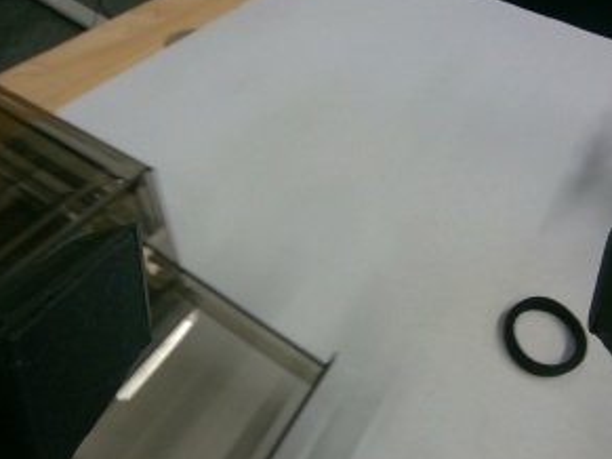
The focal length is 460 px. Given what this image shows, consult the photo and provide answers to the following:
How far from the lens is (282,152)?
1.050 feet

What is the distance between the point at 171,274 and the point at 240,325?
49mm

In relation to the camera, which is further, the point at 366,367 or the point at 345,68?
the point at 345,68

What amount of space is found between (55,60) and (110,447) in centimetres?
33.6

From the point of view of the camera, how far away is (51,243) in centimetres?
13.7

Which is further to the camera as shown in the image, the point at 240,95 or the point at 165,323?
the point at 240,95

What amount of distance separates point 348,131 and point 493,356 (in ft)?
0.606

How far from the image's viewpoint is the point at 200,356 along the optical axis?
230 mm

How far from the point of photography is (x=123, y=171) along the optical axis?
0.161m

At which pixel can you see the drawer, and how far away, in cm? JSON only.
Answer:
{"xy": [198, 394], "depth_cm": 21.9}

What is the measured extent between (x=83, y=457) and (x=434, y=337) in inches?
6.88

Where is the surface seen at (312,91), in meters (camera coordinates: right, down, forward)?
(0.005, -0.110, 0.363)

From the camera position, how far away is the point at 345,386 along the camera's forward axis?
0.225 m

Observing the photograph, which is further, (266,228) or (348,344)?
(266,228)

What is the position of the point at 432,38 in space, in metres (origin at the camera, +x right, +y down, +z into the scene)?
(0.119, -0.179, 0.422)

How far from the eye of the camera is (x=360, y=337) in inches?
9.49

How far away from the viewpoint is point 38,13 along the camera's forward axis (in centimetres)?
155.3

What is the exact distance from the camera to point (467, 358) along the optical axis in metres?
0.237
